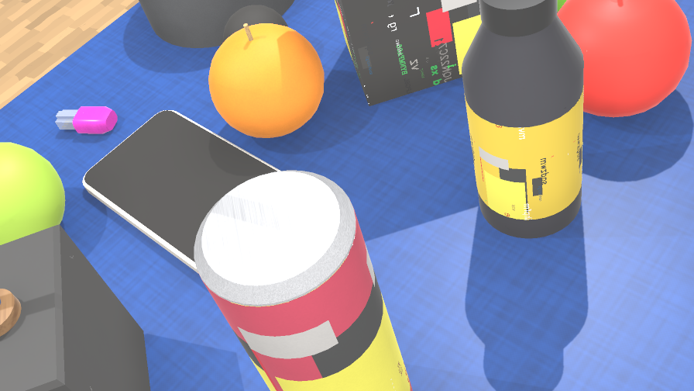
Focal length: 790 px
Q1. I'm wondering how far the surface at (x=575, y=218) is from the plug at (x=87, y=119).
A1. 0.305 m

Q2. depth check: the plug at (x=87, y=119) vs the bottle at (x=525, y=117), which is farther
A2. The plug

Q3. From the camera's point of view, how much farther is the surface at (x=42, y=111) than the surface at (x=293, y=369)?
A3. 0.274 m

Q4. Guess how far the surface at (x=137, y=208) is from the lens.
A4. 0.445 m

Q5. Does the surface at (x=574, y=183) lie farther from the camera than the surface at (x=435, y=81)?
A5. No

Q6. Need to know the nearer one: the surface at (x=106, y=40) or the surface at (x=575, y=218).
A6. The surface at (x=575, y=218)

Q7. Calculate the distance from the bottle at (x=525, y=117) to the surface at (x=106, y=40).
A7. 0.363 m

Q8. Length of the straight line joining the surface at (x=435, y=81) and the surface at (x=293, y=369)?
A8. 0.249 m

